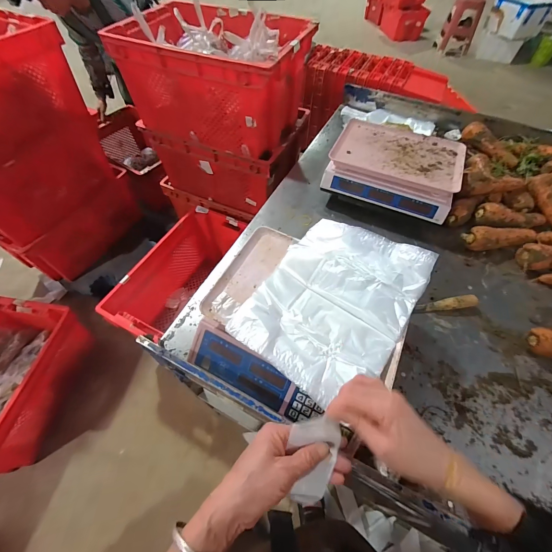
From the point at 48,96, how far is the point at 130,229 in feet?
2.284

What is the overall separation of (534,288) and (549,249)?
0.102 m

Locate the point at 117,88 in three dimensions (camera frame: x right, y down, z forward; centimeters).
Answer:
(-115.4, -136.4, 200.3)

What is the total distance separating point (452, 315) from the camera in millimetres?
673

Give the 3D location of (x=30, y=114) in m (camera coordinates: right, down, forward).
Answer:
(-0.928, -0.611, 1.037)

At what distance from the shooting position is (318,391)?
406 mm

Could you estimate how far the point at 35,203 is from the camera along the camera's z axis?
116.7 cm

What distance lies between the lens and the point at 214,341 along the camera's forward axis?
50.9 centimetres

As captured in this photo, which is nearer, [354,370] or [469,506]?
[469,506]

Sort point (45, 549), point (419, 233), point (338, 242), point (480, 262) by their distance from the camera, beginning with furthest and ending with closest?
point (45, 549), point (419, 233), point (480, 262), point (338, 242)

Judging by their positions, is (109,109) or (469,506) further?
(109,109)

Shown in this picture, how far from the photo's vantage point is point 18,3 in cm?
118.3

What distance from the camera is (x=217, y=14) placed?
1.111 metres

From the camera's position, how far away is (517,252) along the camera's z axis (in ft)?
2.386

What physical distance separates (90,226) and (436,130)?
163.8 cm

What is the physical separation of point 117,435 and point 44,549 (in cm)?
39.5

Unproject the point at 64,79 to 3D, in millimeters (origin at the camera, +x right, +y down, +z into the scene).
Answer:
(-835, -773, 1083)

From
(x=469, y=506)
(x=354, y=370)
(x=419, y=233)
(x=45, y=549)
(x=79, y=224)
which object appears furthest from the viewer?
(x=79, y=224)

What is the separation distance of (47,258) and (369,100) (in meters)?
1.610

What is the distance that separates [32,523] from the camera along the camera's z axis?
3.379ft

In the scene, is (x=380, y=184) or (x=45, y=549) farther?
(x=45, y=549)

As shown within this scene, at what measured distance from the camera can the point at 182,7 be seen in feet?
3.455

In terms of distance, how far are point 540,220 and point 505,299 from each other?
291 millimetres
